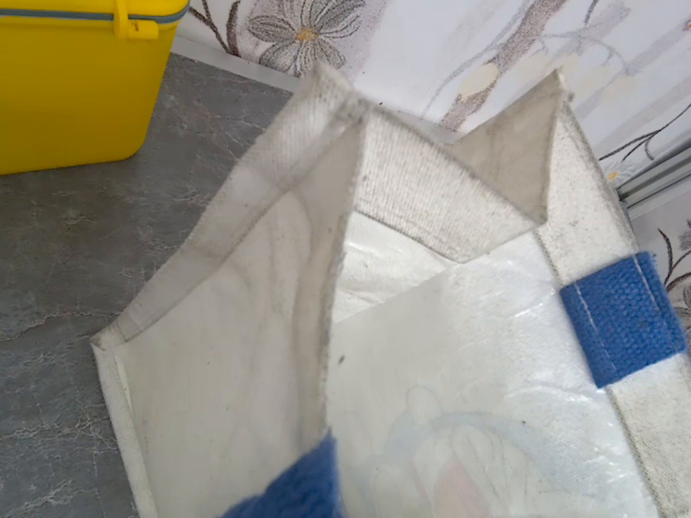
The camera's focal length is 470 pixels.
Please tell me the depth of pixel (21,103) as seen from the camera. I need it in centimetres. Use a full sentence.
From where the picture was taken, pixel (21,103) is about 22.3 centimetres away.

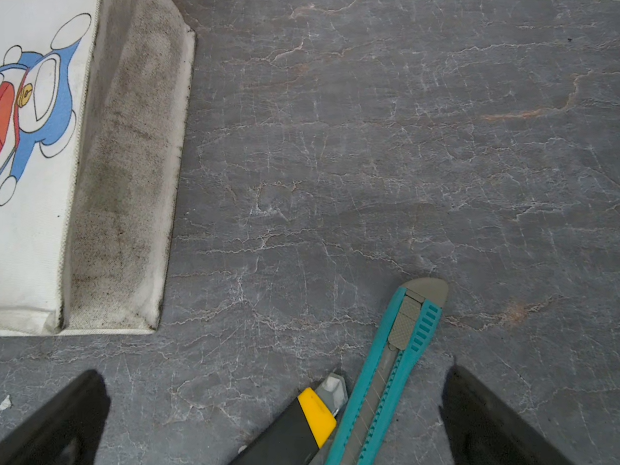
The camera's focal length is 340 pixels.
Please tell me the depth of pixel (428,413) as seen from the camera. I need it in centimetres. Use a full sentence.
From where the picture was taken, pixel (428,413) is about 25.7 centimetres away.

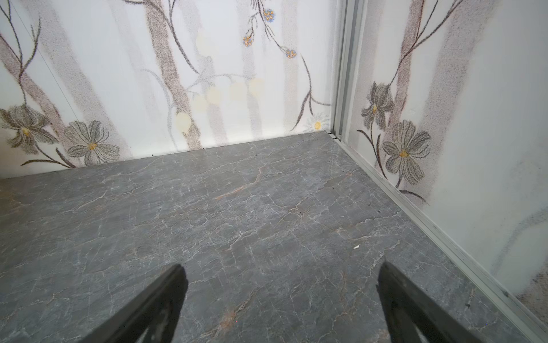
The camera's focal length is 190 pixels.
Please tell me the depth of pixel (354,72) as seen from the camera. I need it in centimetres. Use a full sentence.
From where the picture was taken, pixel (354,72) is about 45.5 centimetres away.

